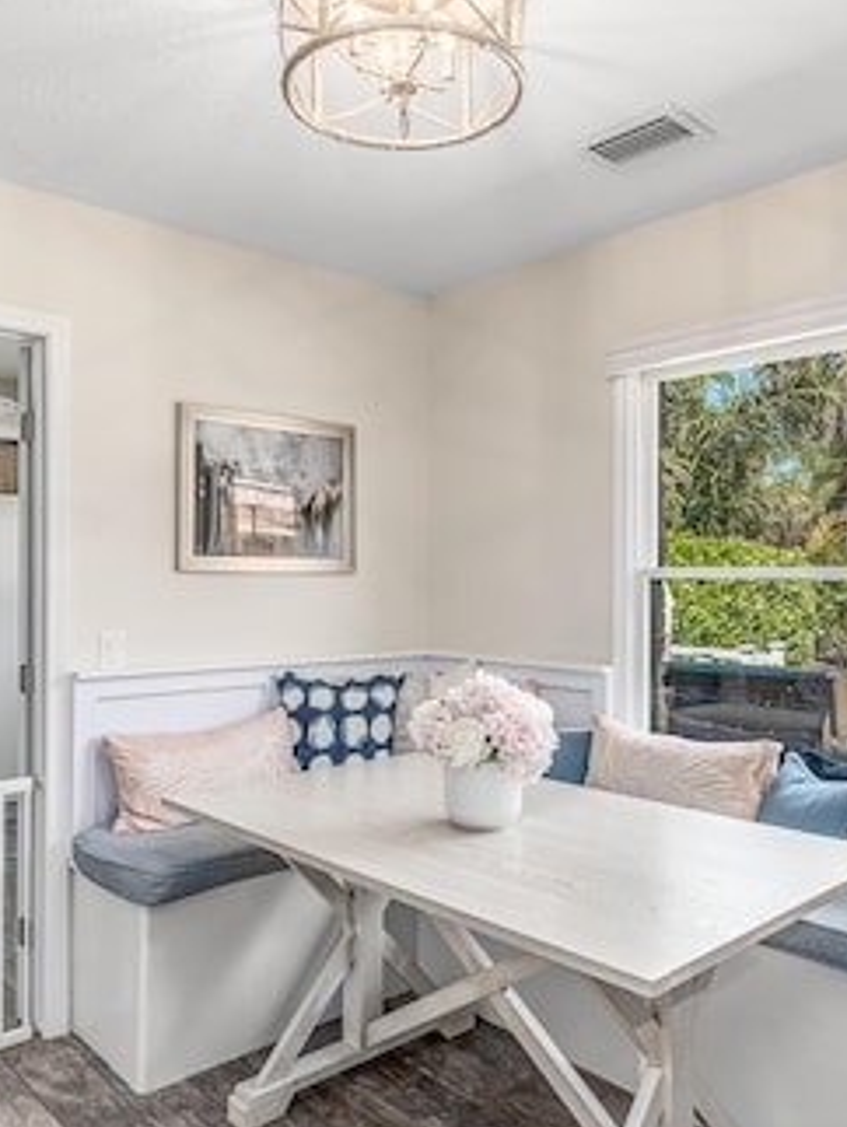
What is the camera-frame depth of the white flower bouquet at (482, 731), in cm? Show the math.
Edges: (407, 724), (556, 724)
Actual size parallel to the image plane ≈ 33.8 cm
Size in pixels = 556 − 407 = 149 px
Focal length ≈ 960 px
Depth = focal length × actual size ÷ size in pixels = 960 × 33.8 ÷ 149 = 217.8 cm
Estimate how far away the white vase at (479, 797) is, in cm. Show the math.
Edges: (443, 797), (523, 797)
Actual size parallel to the image plane ≈ 18.2 cm
Size in pixels = 523 − 443 = 80 px
Depth = focal length × actual size ÷ size in pixels = 960 × 18.2 ÷ 80 = 218.4 cm
